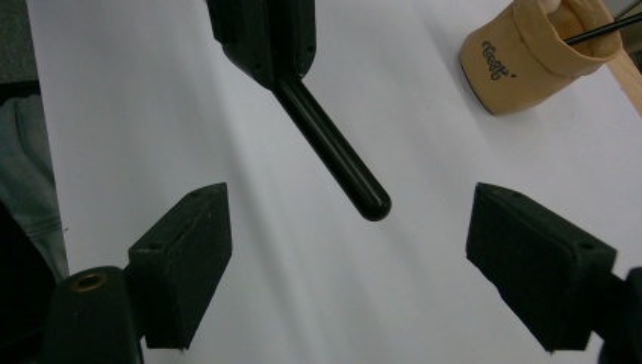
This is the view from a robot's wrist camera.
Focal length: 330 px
[request] Checking: how far is the tan cup @ (523, 64) from my camera right now? I need it in metres. Roughly is fine.
[reply] around 0.24 m
[request] For this image, determine the depth of the thin black brush @ (598, 29). I need it in metres. Roughly is fine.
[reply] around 0.23 m
[request] Which is the more distant of the surface at (635, 216) and the surface at (341, 103)?
[reply] the surface at (635, 216)
[request] Which is closer to where the photo was taken from, the surface at (123, 196) or the surface at (268, 149)?
[reply] the surface at (123, 196)
[request] Depth comparison between the surface at (408, 220) and the surface at (515, 203): which is farther?
[reply] the surface at (408, 220)
